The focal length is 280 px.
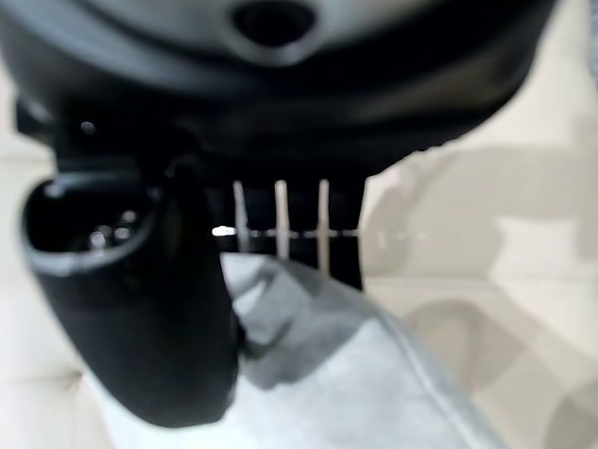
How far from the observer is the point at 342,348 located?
0.109 metres

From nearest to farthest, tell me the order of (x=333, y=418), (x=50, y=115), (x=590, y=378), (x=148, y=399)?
(x=50, y=115)
(x=148, y=399)
(x=333, y=418)
(x=590, y=378)

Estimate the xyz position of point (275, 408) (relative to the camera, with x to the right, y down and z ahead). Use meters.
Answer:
(-0.009, 0.070, 0.105)

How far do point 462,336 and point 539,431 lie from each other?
7.4 centimetres

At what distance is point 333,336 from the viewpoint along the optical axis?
0.358 ft

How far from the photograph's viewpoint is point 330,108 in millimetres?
55

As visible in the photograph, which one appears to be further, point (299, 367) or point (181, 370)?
point (299, 367)

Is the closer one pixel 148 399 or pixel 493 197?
pixel 148 399

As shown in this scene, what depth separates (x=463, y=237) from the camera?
0.222 m

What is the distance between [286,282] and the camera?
0.376ft

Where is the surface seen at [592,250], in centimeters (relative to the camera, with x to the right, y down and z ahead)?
(19.9, 1.8, 19.1)

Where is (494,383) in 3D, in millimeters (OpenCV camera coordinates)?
(141, 114, 202)

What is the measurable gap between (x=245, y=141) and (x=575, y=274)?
0.793ft

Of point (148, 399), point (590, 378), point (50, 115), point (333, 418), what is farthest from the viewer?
point (590, 378)

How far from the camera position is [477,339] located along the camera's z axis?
0.690 feet

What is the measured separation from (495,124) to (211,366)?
9.69 inches

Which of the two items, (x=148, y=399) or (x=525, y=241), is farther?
(x=525, y=241)

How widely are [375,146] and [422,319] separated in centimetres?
21.5

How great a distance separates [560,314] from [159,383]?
0.243 metres

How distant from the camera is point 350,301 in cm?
11.2

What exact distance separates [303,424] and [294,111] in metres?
0.108

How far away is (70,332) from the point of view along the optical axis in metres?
0.060

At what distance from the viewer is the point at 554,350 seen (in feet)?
0.619
